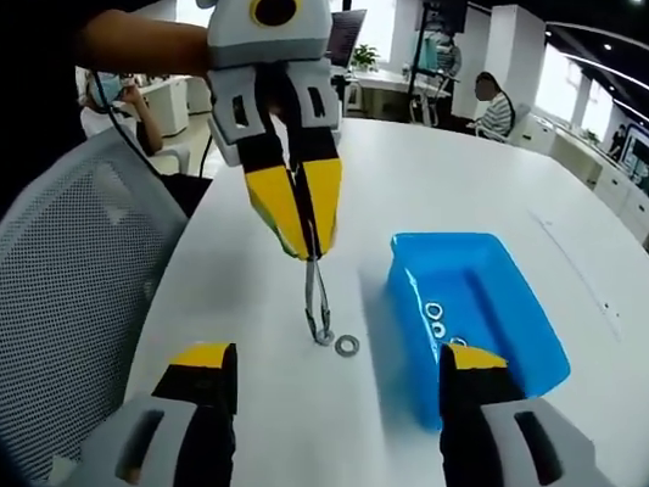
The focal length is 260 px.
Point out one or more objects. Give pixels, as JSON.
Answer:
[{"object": "tweezers", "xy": [317, 292]}]

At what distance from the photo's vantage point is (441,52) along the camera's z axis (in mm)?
1357

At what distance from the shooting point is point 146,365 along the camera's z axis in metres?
0.16

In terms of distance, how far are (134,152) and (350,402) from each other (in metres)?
0.34

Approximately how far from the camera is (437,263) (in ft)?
0.80

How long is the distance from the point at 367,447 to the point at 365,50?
3278 mm

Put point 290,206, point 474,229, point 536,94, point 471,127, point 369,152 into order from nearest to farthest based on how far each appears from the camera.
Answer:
point 290,206 → point 474,229 → point 369,152 → point 471,127 → point 536,94

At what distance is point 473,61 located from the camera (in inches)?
114.82

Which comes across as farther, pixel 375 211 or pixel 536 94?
pixel 536 94

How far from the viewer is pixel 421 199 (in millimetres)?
371

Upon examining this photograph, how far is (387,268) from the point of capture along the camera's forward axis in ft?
0.86

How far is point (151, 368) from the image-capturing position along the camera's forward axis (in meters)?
0.16

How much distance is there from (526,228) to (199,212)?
19.91 inches

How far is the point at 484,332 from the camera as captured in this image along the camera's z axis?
0.20m

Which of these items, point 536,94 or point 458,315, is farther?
point 536,94

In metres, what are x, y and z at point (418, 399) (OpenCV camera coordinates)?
(0.068, 0.119, 0.158)

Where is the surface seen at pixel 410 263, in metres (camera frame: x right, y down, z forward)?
(0.083, 0.020, 0.239)

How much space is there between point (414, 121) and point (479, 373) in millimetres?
2500
